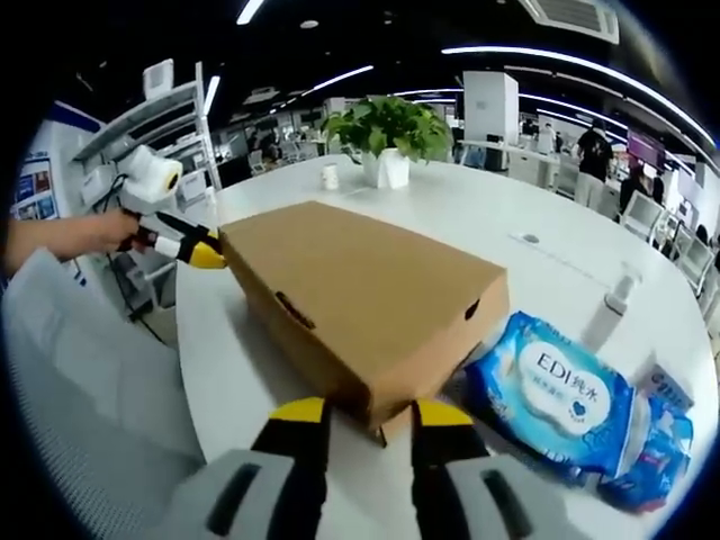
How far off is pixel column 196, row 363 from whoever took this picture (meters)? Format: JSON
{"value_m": 0.230}
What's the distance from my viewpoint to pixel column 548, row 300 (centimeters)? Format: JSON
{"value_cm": 26.1}
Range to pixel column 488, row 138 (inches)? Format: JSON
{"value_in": 153.7}
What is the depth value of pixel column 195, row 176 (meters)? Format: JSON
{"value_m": 1.486}
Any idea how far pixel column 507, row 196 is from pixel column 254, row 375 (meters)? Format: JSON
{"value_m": 0.775}
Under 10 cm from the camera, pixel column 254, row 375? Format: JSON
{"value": false}
